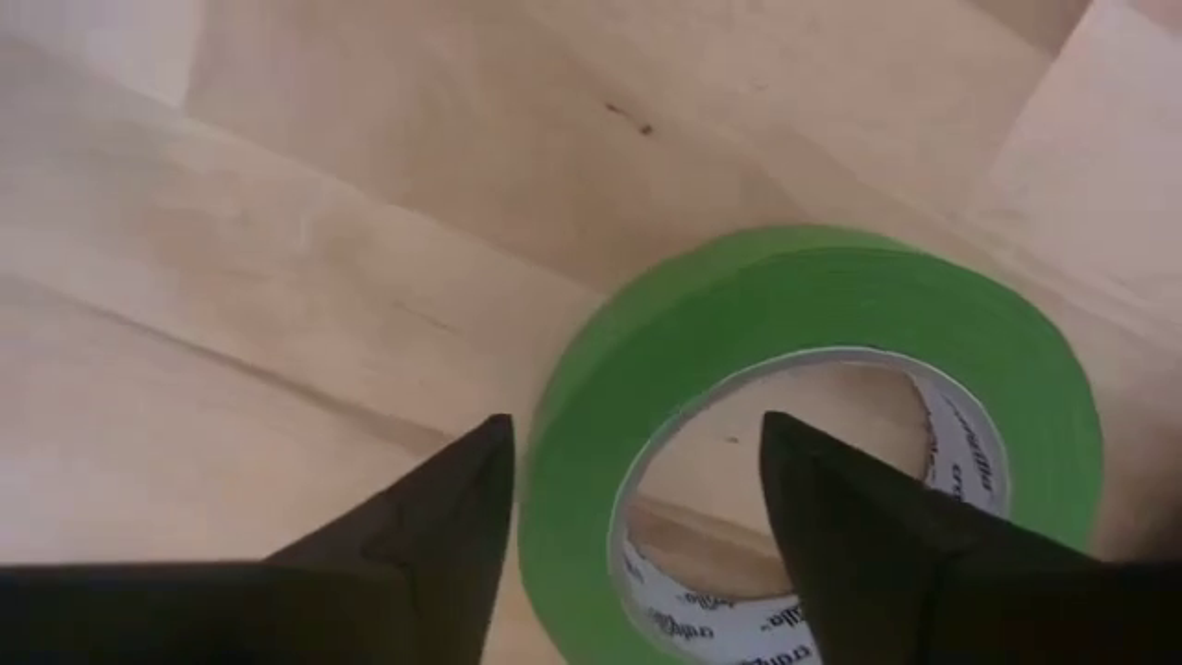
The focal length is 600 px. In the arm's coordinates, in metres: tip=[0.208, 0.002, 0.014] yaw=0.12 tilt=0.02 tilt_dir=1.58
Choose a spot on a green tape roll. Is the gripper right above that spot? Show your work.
Green tape roll: pixel (785, 296)
Spot straight below the gripper: (642, 431)
Offset right in the picture ~ 0.024 m
Offset up in the picture ~ 0.025 m
Picture right, in the arm's axes = (cos(yaw), sin(yaw)) = (cos(0.12), sin(0.12)) = (0.993, 0.120)
Picture up, in the arm's axes = (-sin(yaw), cos(yaw)) = (-0.120, 0.993)
Move = offset right * picture right + offset up * picture up = 0.024 * (0.993, 0.120) + 0.025 * (-0.120, 0.993) = (0.021, 0.028) m
Goal = tip + move = (0.208, 0.002) + (0.021, 0.028) = (0.229, 0.030) m
Distance to move = sqrt(0.021**2 + 0.028**2) = 0.035 m
Lined up (within 0.02 m)? 0.035 >= 0.02, so no
